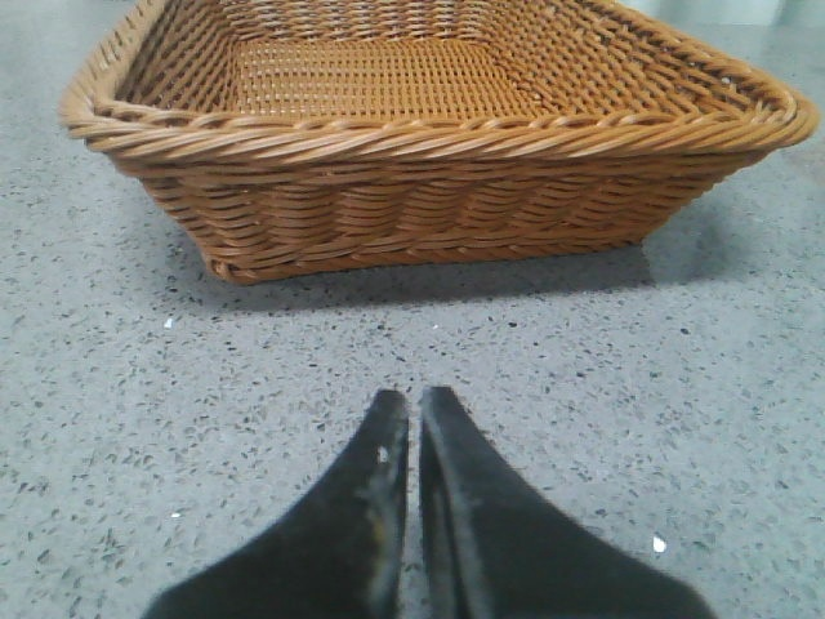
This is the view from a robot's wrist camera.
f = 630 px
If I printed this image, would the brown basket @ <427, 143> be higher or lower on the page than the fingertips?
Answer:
Higher.
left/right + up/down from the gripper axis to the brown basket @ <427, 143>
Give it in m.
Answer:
Right 0.01 m, up 0.05 m.
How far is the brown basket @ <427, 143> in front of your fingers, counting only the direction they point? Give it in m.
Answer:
Approximately 0.08 m.
